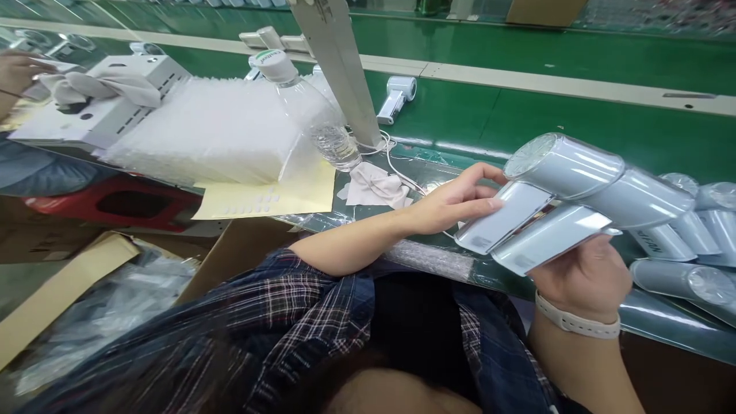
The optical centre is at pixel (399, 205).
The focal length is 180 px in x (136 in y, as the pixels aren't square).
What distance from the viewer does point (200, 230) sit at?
4.093 ft

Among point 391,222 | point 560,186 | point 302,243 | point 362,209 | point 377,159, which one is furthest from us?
point 377,159

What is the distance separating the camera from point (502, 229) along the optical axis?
17.6 cm

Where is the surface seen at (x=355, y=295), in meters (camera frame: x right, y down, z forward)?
(-0.051, 0.138, 0.207)

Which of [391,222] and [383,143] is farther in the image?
[383,143]

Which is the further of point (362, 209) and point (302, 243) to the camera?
point (362, 209)

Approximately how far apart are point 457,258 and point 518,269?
0.115 m

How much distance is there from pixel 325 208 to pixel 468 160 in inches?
12.27

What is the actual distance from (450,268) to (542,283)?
114 mm

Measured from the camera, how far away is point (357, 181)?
0.351 meters

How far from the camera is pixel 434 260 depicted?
0.286 m

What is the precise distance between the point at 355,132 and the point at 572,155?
1.063 feet

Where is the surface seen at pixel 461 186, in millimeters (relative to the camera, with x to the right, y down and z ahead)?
(62, -25, 180)

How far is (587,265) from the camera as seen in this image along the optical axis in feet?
0.541

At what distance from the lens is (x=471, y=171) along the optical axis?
7.15 inches

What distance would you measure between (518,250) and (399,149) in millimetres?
326

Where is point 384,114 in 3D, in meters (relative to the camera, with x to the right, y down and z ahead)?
(-0.035, -0.269, 0.401)

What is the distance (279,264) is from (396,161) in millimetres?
303

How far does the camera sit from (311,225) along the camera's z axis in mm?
333

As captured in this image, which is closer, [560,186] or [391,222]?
[560,186]

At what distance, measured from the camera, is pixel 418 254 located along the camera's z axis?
0.956 feet

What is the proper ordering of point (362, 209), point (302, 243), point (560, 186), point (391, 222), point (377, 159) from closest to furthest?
point (560, 186) → point (391, 222) → point (302, 243) → point (362, 209) → point (377, 159)

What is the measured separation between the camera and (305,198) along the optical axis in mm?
353
